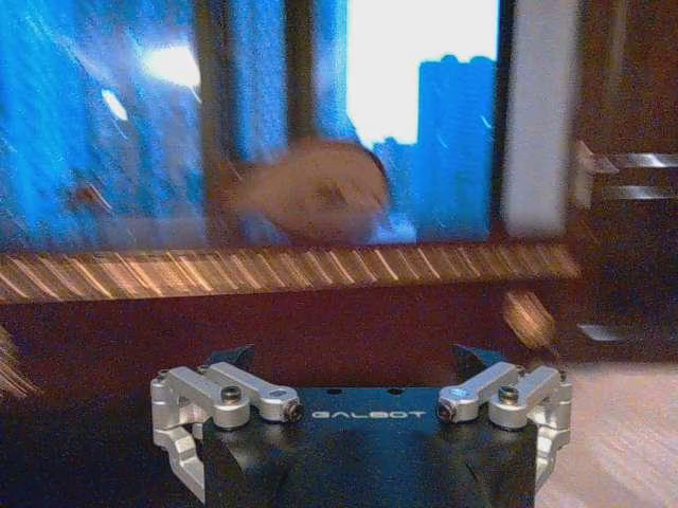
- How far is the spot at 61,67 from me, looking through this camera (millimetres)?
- 2250 millimetres.
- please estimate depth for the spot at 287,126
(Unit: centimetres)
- 256.6 centimetres.
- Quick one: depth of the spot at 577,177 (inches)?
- 65.9 inches.
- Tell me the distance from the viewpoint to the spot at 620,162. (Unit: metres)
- 1.661 metres.
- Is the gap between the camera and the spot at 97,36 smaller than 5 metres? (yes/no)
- Yes.
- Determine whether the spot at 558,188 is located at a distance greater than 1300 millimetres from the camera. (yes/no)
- Yes.
